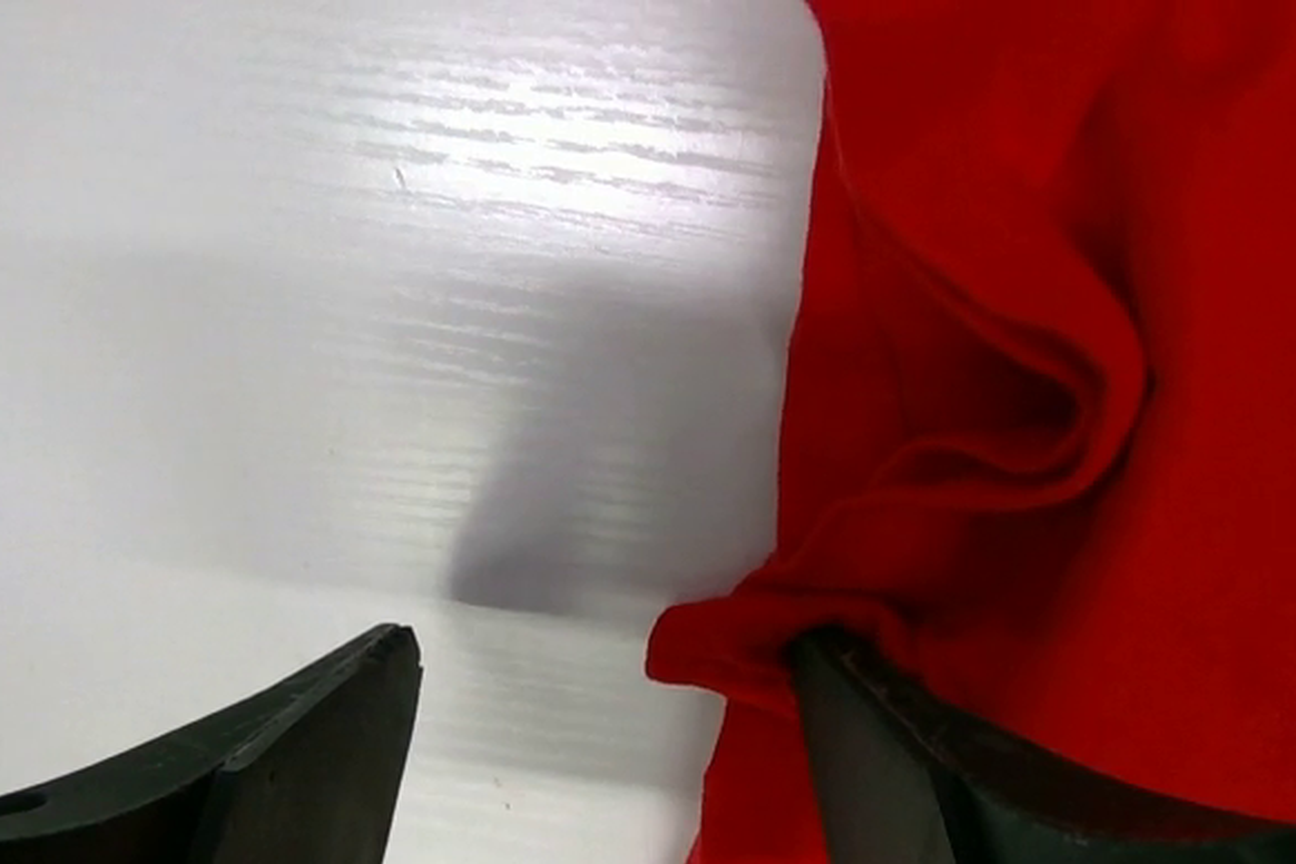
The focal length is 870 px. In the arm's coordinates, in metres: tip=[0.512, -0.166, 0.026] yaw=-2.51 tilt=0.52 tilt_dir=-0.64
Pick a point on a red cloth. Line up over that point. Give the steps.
Red cloth: pixel (1063, 428)
Where the gripper would land: (607, 628)
Gap right in the picture ≈ 0.064 m
Gap up in the picture ≈ 0.042 m
Picture right, in the arm's axes = (cos(yaw), sin(yaw)) = (cos(-2.51), sin(-2.51)) = (-0.807, -0.590)
Picture up, in the arm's axes = (-sin(yaw), cos(yaw)) = (0.590, -0.807)
Move = gap right * picture right + gap up * picture up = 0.064 * (-0.807, -0.590) + 0.042 * (0.590, -0.807) = (-0.027, -0.072) m
Target = tip + move = (0.512, -0.166) + (-0.027, -0.072) = (0.485, -0.238) m
Distance to move = sqrt((-0.027)^2 + (-0.072)^2) = 0.077 m
Lined up to begin with (within 0.02 m)? 0.077 >= 0.02, so no
